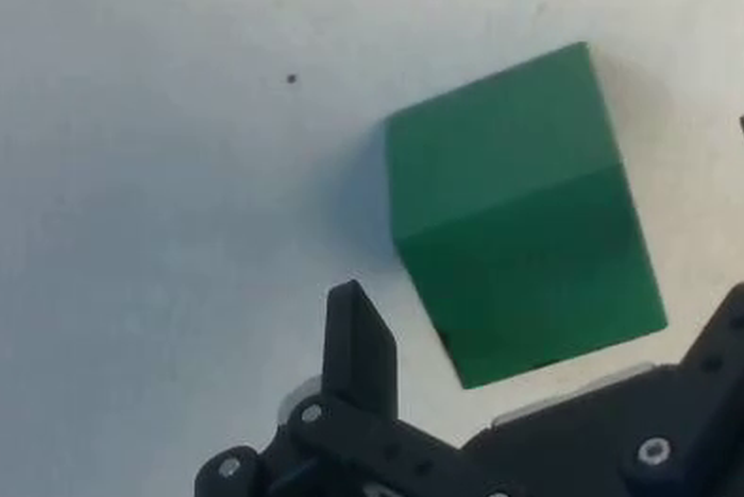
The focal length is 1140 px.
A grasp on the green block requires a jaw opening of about 0.048 m.
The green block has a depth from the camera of 0.232 m.
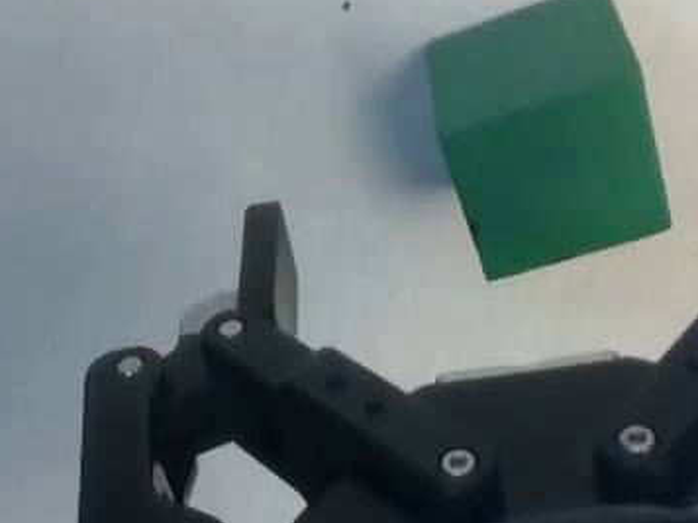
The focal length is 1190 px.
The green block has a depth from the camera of 0.287 m.
